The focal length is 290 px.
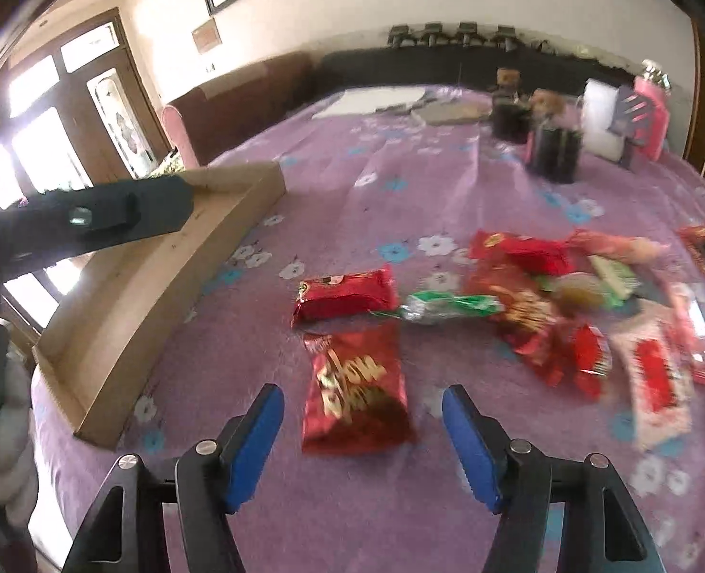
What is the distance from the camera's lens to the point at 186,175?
0.334 meters

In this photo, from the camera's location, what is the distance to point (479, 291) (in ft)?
0.494

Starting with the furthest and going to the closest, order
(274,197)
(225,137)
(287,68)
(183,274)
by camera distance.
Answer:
(287,68), (225,137), (274,197), (183,274)

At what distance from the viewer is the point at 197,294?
0.693 feet

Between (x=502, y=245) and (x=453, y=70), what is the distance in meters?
1.387

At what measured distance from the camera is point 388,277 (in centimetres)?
16.8

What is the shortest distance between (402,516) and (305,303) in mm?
122

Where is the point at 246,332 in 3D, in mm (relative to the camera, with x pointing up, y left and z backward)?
(-29, 69, -182)

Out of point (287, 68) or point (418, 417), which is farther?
point (287, 68)

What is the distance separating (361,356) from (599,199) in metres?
0.277

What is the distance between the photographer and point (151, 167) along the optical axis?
2.488 metres

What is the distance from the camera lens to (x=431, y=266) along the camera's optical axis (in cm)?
18.8

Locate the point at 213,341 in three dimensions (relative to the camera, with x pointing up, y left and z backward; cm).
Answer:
(-3.6, 9.5, -18.2)

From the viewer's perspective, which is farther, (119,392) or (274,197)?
(274,197)

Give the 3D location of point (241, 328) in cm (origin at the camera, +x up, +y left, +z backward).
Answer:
(-2.7, 7.4, -18.5)

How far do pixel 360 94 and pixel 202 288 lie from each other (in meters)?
0.567

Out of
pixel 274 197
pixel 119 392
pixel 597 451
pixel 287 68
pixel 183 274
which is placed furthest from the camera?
pixel 287 68

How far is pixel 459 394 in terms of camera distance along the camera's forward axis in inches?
3.83

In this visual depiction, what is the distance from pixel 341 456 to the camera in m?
0.119

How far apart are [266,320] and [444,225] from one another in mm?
145

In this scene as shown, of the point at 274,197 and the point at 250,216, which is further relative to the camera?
the point at 274,197

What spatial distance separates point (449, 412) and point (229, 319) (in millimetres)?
156

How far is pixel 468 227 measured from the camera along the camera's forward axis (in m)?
0.206
